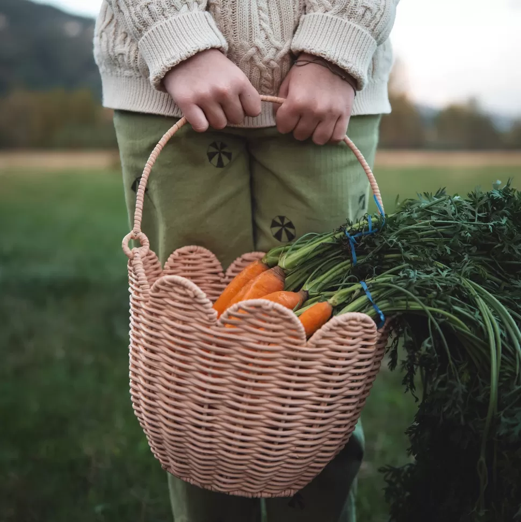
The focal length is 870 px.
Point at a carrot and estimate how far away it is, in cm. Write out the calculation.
Pixel: (238, 285)
Endpoints: (214, 309), (261, 261)
Apparent size = √((261 - 214)² + (309 - 261)²) = 67 px
Physical size ≈ 7.5 cm
Depth = focal length × physical size / apparent size = 870 × 7.5 / 67 = 97.4 cm
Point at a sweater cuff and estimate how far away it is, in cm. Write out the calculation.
Pixel: (179, 42)
Endpoints: (144, 60), (214, 22)
Apparent size = √((214 - 144)² + (60 - 22)²) = 80 px
Physical size ≈ 8.0 cm
Depth = focal length × physical size / apparent size = 870 × 8.0 / 80 = 87.0 cm
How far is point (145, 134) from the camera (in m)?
0.974
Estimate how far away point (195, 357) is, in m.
0.822
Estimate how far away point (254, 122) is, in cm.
94.6
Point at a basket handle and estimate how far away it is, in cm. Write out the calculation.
Pixel: (169, 136)
Endpoints: (137, 192), (361, 153)
Apparent size = √((361 - 137)² + (192 - 153)²) = 227 px
Physical size ≈ 23.8 cm
Depth = focal length × physical size / apparent size = 870 × 23.8 / 227 = 91.2 cm
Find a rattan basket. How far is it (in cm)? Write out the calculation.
Pixel: (238, 371)
Endpoints: (125, 236), (321, 467)
Apparent size = √((321 - 125)² + (467 - 236)²) = 303 px
Physical size ≈ 29.1 cm
Depth = focal length × physical size / apparent size = 870 × 29.1 / 303 = 83.6 cm
